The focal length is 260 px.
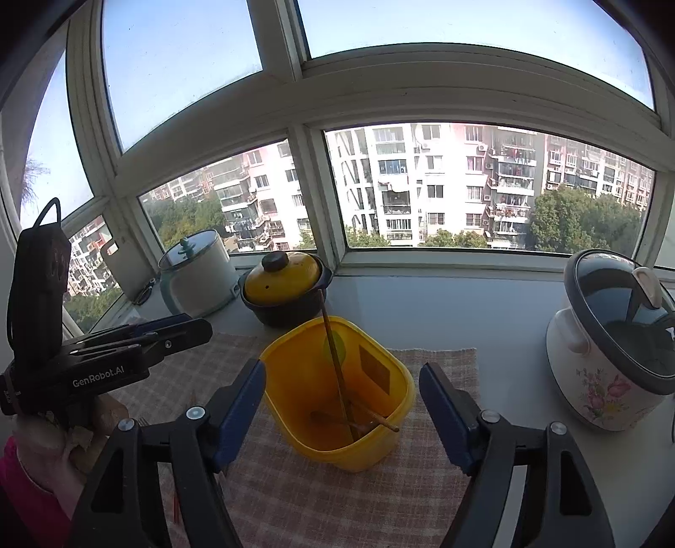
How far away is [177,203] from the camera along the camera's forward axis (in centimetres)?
63.8

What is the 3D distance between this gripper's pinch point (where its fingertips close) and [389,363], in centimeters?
11.5

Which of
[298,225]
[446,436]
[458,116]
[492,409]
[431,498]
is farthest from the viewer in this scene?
[298,225]

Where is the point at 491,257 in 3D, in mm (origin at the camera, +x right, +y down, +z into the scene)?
(334, -80, 499)

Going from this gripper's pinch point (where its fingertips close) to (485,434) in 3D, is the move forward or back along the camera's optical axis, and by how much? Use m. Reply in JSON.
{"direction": "back", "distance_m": 0.065}

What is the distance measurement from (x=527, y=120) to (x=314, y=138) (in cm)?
39.1

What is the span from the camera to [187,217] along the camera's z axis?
666 millimetres

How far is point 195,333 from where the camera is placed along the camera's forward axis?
0.534ft

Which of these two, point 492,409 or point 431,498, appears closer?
point 431,498

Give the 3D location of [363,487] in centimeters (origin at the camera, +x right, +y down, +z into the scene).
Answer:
(2.8, 22.9, 24.4)

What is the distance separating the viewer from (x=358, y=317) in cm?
47.0

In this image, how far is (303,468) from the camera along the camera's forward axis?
0.274m

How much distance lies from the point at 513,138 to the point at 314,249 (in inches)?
20.51

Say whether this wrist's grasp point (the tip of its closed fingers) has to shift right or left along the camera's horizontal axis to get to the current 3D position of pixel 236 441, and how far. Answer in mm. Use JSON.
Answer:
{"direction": "left", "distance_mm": 38}

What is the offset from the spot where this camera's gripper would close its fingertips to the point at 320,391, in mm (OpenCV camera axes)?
(-27, 94, 198)

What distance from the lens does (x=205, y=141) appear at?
0.432m

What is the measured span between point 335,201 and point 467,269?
31.7 cm

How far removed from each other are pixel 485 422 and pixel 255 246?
2.278 ft

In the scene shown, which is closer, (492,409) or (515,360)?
(492,409)

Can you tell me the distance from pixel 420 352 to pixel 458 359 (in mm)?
62

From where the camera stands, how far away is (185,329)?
0.512 ft

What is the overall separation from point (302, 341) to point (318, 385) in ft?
0.262

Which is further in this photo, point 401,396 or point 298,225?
point 298,225

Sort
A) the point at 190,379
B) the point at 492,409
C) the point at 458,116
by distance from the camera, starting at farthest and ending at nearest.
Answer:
the point at 190,379
the point at 458,116
the point at 492,409

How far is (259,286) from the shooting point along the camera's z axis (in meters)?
0.441

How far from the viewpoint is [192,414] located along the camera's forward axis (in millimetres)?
72

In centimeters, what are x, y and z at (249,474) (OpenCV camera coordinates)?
(-12.1, 24.3, 27.0)
